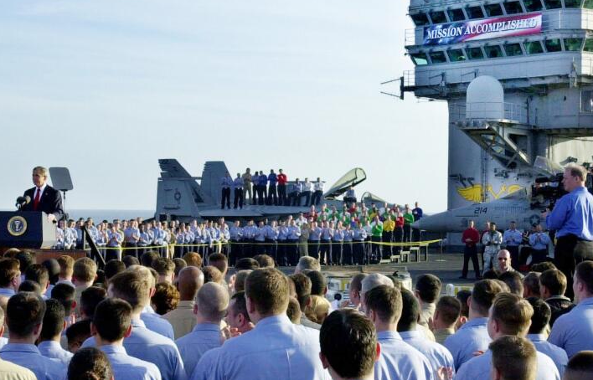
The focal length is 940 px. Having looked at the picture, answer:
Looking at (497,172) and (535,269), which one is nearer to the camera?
(535,269)

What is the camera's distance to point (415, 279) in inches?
981

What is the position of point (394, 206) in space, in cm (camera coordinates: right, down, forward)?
(390, 65, 3758)

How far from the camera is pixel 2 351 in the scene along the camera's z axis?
5.55 m

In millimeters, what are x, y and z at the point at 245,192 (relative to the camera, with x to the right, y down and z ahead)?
(-2260, 98, 42427)

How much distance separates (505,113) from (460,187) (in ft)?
14.5

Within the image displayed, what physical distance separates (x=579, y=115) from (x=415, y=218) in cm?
803

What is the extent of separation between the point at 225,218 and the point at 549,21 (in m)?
16.2

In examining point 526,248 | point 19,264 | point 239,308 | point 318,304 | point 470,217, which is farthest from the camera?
point 470,217

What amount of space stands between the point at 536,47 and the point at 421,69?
18.2ft

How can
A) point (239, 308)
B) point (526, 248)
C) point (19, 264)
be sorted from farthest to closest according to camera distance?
point (526, 248) → point (19, 264) → point (239, 308)

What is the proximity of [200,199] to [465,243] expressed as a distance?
18748mm

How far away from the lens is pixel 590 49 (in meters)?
38.2

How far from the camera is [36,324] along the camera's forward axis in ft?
18.0

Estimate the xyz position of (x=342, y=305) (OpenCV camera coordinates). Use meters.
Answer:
(0.44, 1.11, 9.04)

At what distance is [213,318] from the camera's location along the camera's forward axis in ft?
20.9

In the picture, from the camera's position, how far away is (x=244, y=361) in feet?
16.5

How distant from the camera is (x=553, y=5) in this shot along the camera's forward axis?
1516 inches

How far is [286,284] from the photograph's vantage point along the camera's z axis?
5.28m

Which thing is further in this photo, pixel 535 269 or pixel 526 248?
pixel 526 248

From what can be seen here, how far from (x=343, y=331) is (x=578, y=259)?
24.2 ft

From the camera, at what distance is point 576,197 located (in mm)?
10650

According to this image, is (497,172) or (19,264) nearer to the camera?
(19,264)
